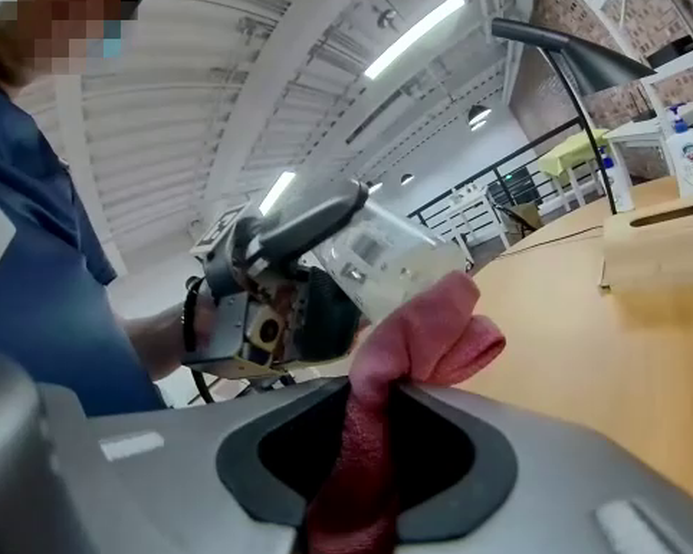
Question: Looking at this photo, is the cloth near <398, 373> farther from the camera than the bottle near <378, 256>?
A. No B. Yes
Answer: A

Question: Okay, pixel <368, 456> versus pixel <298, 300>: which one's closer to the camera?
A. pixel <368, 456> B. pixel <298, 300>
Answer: A

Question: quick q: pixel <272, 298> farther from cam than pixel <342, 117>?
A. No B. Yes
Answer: A

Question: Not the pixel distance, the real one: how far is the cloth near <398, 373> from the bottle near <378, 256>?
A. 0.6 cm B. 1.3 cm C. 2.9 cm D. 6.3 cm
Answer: D

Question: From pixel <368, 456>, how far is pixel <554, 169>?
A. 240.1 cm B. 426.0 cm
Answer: A

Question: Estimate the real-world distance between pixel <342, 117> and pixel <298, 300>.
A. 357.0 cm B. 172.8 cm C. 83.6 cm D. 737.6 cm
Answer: A

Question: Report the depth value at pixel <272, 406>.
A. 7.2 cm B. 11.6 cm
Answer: A

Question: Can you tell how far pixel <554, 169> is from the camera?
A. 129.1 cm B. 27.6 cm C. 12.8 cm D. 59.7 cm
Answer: A

